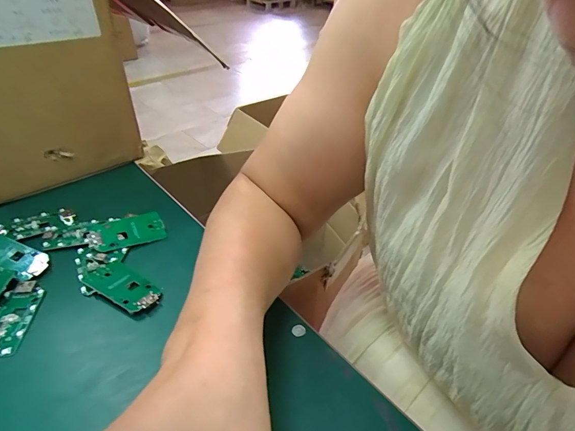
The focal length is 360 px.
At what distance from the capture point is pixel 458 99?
6.31 inches

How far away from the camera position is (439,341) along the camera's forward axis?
0.618ft

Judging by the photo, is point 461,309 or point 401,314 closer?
point 461,309

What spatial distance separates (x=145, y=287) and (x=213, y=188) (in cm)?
58.1

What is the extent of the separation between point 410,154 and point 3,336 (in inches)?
11.82

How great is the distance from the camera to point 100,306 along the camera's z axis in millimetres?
285

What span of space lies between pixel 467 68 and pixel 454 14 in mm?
26

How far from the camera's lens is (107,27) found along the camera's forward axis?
0.368m

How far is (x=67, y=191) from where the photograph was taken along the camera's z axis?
398 millimetres

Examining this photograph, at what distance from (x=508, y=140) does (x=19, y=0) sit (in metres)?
0.371

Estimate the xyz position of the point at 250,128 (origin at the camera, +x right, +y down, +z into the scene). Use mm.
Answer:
(-154, -364, 1507)

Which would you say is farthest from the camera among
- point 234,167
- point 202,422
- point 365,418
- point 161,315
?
point 234,167

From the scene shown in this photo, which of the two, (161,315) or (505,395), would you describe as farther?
(161,315)

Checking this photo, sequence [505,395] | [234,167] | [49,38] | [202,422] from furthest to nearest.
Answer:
1. [234,167]
2. [49,38]
3. [505,395]
4. [202,422]

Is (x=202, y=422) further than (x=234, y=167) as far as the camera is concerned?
No

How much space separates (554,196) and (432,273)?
6.9 cm

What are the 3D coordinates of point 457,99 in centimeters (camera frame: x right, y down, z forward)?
(7.7, -5.3, 16.1)

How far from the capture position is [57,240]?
33.4cm

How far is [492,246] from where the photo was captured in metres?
0.152

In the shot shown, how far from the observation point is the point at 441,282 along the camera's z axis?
0.603ft

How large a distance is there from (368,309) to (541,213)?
0.617 feet

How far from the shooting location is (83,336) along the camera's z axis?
0.265 meters

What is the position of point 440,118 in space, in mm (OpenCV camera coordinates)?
(73, -46, 168)
